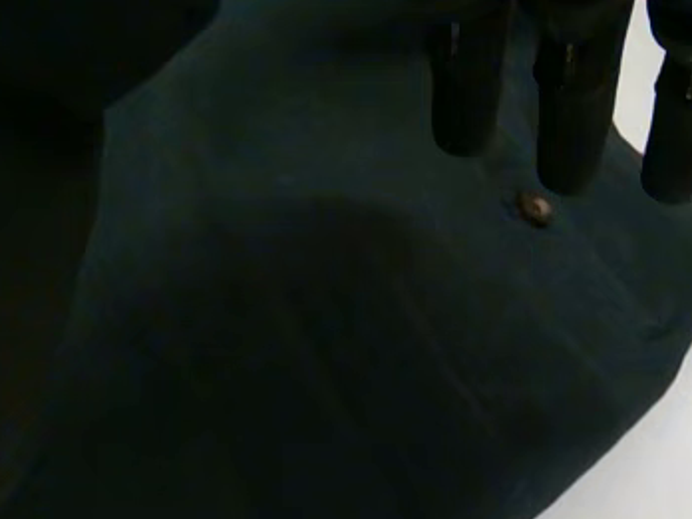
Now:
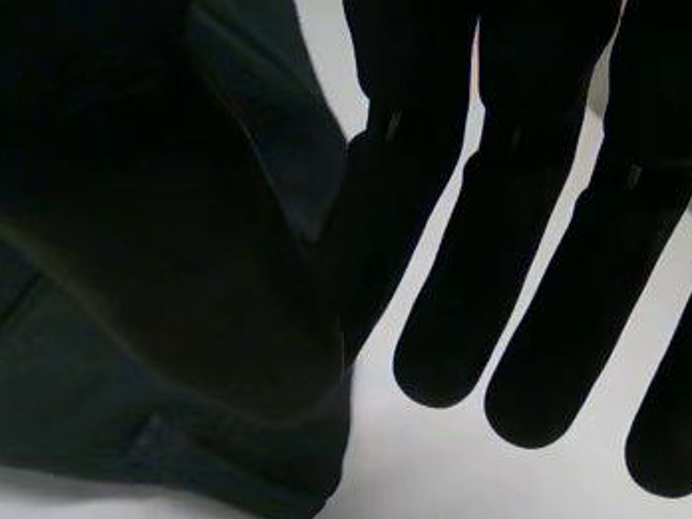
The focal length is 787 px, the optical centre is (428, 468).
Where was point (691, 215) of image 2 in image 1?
out of view
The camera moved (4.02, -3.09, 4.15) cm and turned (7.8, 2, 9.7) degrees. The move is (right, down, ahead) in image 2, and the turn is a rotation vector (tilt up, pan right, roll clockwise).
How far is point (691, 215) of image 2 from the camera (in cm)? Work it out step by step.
Same point in image 1: out of view, so can't triangulate
Depth ≈ 63.2 cm
